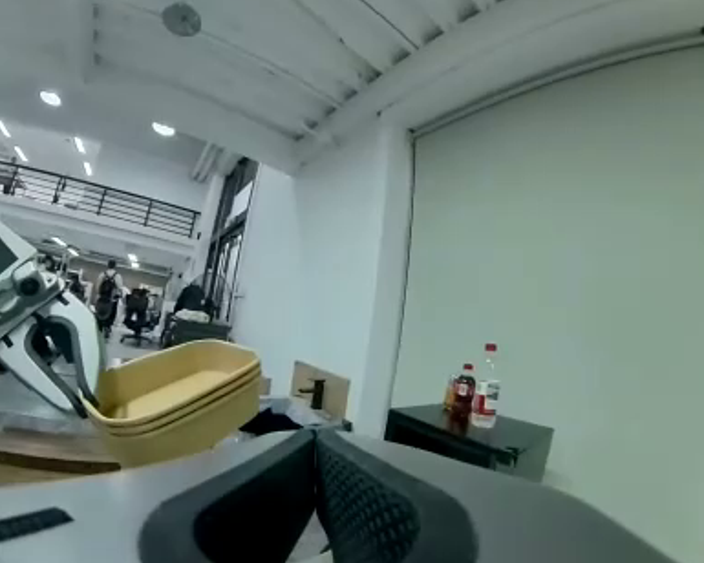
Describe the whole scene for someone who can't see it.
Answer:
This is a tilted, wide-angle view of a large white indoor space with an upper level behind a dark railing. On the left, a white robot arm is at the edge of a yellow plastic bin, and dark gripper fingers fill the bottom of the view. On the right, a few bottles stand on a dark surface in front of a pale green-grey panel, and people and chairs are visible far back on the left.
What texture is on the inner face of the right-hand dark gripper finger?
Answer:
A bumpy, grid-like texture
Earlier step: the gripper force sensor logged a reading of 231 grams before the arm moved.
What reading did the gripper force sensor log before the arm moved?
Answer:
The force sensor logged a reading of 231 grams.
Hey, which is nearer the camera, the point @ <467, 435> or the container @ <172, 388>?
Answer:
The container is nearer.
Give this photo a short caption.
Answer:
Robot arm with a yellow bin in a workspace
